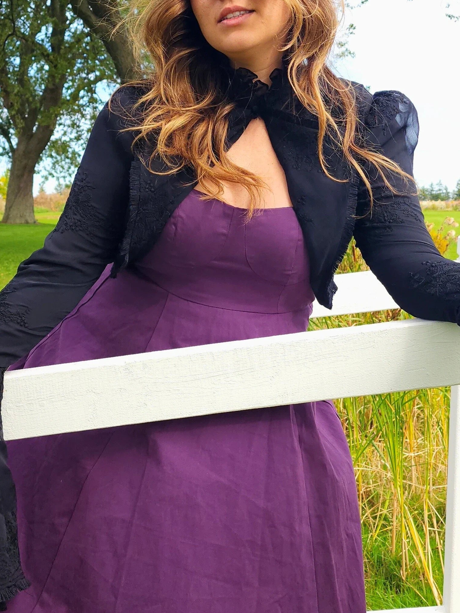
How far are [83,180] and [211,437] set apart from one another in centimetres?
54

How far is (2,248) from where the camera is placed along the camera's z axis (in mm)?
14104

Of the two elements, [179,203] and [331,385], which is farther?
[179,203]

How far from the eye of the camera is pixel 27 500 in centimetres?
153

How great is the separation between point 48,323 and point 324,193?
540 mm

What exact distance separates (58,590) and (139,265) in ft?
1.92

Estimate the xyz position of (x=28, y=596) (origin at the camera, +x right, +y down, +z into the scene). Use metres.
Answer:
(-0.31, 0.45, 1.46)

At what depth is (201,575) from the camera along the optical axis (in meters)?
1.42

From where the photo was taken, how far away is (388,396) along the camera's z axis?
340 cm

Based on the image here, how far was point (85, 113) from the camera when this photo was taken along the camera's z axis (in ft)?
60.4

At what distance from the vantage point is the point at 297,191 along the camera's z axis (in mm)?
1702

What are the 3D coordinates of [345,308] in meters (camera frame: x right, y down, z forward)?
(0.29, 0.01, 2.39)

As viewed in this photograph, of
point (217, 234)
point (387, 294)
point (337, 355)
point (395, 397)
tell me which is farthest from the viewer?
point (395, 397)

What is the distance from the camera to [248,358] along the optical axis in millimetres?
1339

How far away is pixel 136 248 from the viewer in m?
1.66

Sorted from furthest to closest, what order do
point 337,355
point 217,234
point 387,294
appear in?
1. point 387,294
2. point 217,234
3. point 337,355

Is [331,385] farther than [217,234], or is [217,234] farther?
[217,234]

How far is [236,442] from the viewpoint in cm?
151

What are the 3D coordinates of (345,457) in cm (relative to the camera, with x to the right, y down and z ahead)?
(21, 27, 170)

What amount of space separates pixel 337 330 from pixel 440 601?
2.17 metres

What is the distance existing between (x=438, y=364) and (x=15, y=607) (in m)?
0.75

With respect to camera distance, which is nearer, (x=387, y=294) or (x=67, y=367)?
(x=67, y=367)

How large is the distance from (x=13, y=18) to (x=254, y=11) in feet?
47.4
